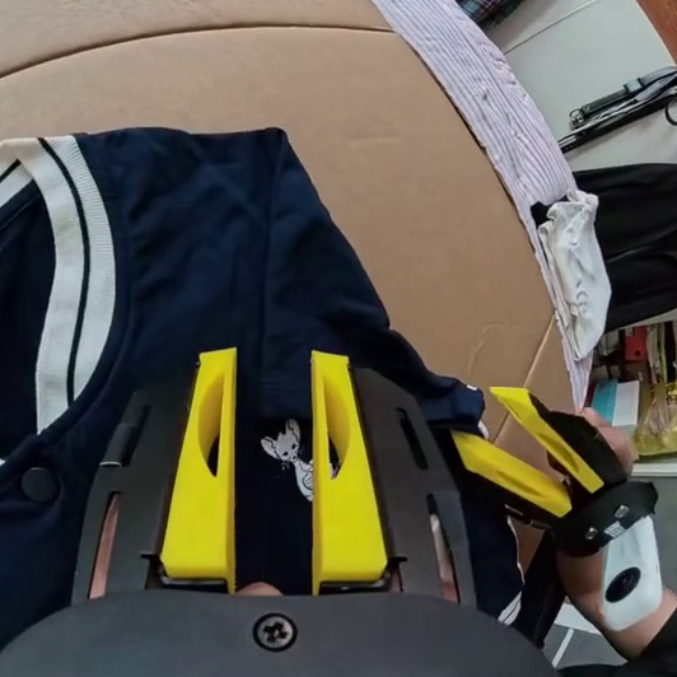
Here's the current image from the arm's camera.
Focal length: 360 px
Q1. I'd like the distance from the camera to the spot at pixel 59,433.
A1. Approximately 15.3 centimetres

Q2. Which one is closer up, the spot at pixel 391,246 or the spot at pixel 412,64?
A2. The spot at pixel 391,246

Q3. How far do you reckon the spot at pixel 194,255 is from the spot at pixel 252,554?
A3. Approximately 21.1 centimetres

Q4. Need to know the nearer one: the spot at pixel 252,554 or the spot at pixel 238,209.
A4. The spot at pixel 252,554

